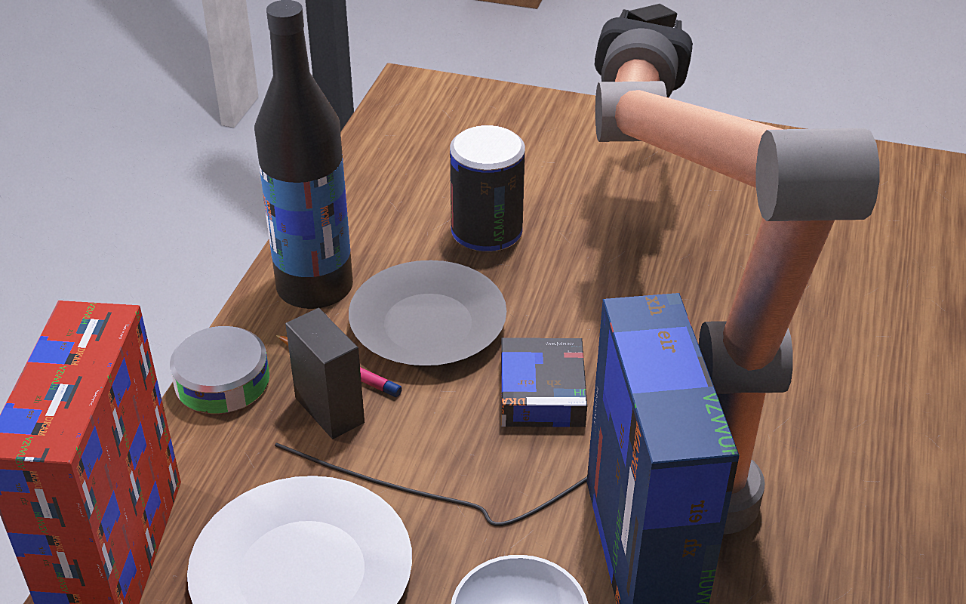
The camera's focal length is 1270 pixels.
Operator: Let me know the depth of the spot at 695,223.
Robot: 133.2 centimetres
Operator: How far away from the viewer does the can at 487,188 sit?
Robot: 123.6 centimetres
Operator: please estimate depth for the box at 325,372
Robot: 104.6 centimetres
